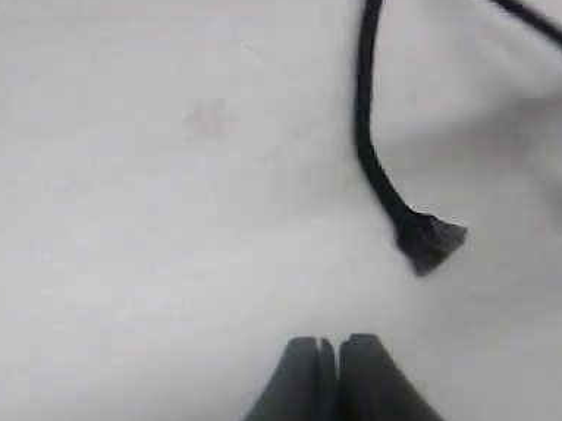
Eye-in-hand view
The distance from the camera to point 335,50 is 29.1 cm.
Measured from the camera, point 470,3 is 30.8 cm away.
Judging by eye, point 461,101 is 29.6 cm from the camera.
